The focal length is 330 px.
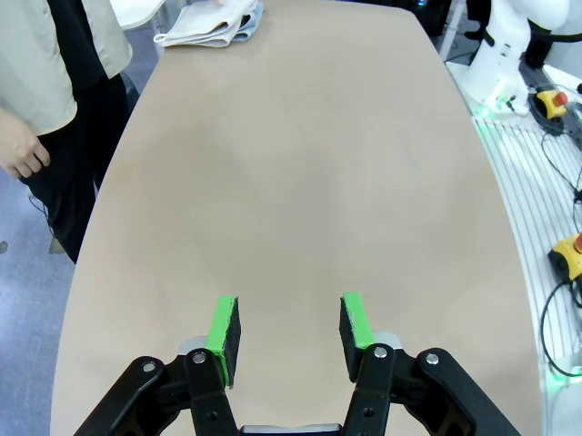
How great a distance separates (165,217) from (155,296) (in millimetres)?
106

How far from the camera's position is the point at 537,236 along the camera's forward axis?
55.4 cm

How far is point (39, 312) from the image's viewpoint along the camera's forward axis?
117.9cm

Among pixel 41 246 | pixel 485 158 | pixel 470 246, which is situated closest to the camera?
pixel 470 246

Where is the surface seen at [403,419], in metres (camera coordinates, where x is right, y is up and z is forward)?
(0.119, -0.204, 0.290)

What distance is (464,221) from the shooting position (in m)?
0.406

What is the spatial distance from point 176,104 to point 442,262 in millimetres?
477

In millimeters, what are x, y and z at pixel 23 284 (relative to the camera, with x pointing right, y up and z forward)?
(-1329, -301, 1239)

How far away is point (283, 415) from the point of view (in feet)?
0.967

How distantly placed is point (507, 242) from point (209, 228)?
0.403 metres

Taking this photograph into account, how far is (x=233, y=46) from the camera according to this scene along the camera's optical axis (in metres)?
0.604

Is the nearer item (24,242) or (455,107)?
(455,107)

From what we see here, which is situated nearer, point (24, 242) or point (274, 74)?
point (274, 74)

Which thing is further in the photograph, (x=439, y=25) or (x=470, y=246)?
(x=439, y=25)

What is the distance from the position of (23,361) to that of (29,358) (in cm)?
5.0

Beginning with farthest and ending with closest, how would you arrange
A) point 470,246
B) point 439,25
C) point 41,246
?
1. point 439,25
2. point 41,246
3. point 470,246

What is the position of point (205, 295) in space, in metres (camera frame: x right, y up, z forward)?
(-0.095, -0.080, 0.357)

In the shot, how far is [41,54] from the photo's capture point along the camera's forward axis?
39.1cm

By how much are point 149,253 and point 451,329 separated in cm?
37.1

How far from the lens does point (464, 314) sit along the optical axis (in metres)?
0.344

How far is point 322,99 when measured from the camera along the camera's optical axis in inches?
20.36

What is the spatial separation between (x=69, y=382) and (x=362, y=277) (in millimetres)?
373

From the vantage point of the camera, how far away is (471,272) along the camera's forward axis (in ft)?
1.215
